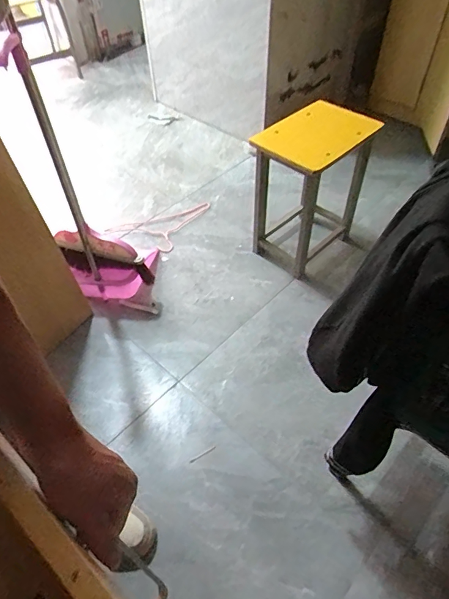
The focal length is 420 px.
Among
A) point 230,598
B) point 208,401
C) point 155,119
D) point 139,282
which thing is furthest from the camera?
point 155,119

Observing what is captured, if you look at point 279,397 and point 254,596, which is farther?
point 279,397

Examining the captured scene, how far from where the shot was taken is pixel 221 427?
3.410ft

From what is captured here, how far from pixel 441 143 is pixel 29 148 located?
160.4 centimetres

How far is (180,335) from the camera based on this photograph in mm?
1215

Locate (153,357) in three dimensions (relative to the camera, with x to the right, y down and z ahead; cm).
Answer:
(-19.7, 16.0, 116.8)

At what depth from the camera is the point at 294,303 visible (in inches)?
50.24

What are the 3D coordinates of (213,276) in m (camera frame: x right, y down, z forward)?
(-0.036, -0.073, 1.349)

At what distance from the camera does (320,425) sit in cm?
105.1

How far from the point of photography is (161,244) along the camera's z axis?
4.778ft

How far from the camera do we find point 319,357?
673mm

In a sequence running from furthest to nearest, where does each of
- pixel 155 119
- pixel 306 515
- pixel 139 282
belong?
pixel 155 119 → pixel 139 282 → pixel 306 515

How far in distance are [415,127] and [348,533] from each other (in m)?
1.62

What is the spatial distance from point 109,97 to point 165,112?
371mm

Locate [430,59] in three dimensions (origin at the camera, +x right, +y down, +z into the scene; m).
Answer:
(0.747, -0.869, 1.534)

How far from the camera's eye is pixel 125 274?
1224 millimetres

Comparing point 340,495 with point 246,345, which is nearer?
point 340,495

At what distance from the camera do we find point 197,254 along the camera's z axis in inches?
55.71

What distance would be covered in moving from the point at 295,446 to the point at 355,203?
3.169 feet

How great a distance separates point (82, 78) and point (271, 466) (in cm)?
220.1

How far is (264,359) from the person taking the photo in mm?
1146

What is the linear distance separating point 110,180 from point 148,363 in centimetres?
92.1

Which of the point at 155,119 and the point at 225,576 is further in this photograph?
the point at 155,119
